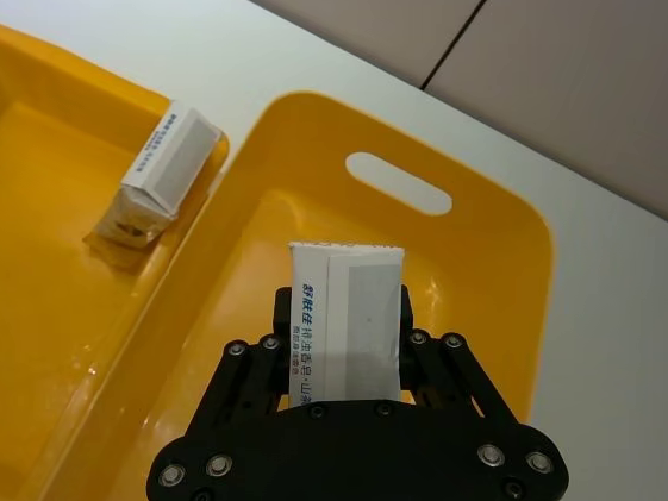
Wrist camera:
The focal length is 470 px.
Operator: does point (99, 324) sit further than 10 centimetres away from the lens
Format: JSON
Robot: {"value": true}
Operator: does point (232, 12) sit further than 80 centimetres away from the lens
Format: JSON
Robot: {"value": false}
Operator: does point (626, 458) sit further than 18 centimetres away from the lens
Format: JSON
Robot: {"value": true}
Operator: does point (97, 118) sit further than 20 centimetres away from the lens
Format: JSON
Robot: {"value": true}
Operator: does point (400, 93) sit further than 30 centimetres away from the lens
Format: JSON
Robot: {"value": true}
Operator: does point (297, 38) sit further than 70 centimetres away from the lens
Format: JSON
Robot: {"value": false}
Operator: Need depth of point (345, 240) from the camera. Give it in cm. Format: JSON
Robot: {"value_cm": 37.5}
